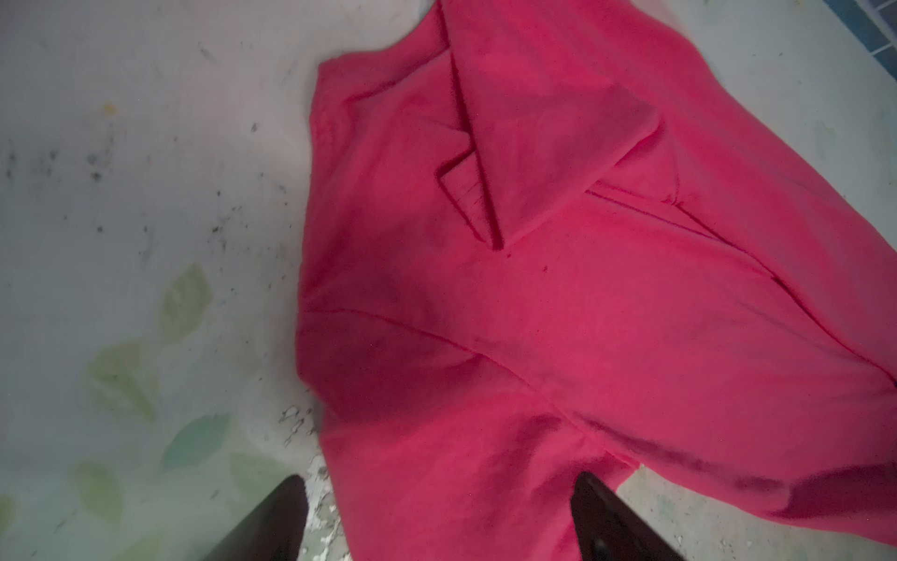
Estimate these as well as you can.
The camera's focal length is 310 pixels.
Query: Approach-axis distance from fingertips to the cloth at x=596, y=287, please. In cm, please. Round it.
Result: 12
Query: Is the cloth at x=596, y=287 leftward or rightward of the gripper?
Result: right
